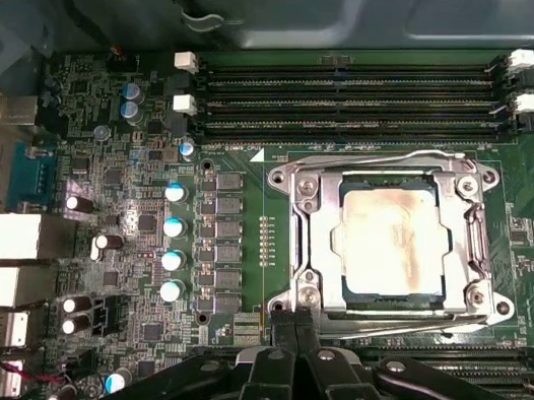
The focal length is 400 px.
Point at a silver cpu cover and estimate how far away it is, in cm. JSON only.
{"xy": [379, 247], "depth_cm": 16.6}
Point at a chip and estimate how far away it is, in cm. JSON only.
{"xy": [151, 329], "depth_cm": 16.9}
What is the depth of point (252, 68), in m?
0.19
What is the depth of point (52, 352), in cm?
16.7
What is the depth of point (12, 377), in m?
0.15
